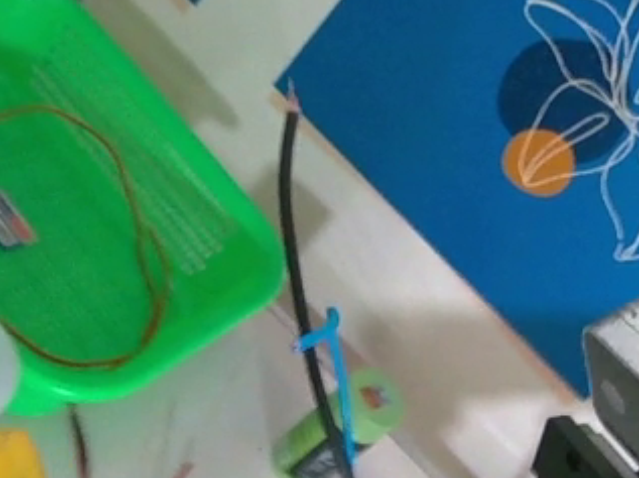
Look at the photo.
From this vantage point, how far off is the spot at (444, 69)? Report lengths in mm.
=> 682 millimeters
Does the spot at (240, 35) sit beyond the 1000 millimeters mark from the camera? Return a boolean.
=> false
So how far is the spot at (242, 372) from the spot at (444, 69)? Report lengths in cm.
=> 31.2 centimeters
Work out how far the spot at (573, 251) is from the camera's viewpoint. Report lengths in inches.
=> 27.1 inches
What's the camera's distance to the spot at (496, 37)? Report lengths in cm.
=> 65.1 centimeters
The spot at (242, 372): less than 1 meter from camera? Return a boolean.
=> true
